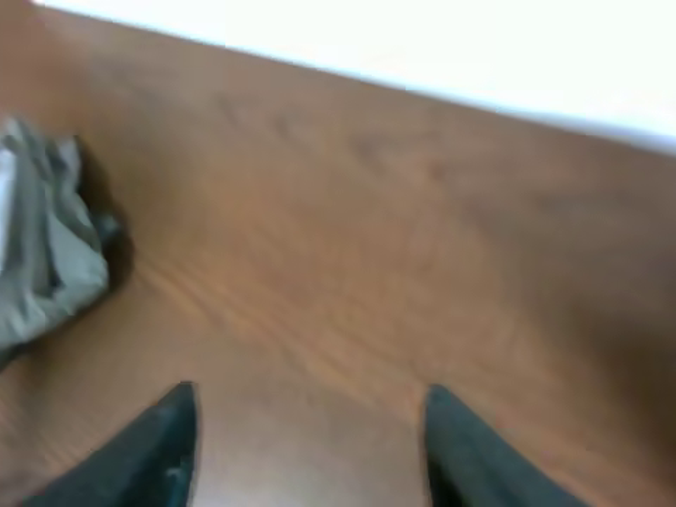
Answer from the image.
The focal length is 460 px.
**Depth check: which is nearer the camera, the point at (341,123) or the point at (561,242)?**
the point at (561,242)

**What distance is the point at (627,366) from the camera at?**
~372 millimeters

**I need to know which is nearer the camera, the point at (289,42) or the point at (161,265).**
the point at (161,265)

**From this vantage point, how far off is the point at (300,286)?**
~442 millimeters

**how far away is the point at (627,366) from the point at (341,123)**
~367 millimeters

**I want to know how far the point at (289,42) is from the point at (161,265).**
~319 millimeters

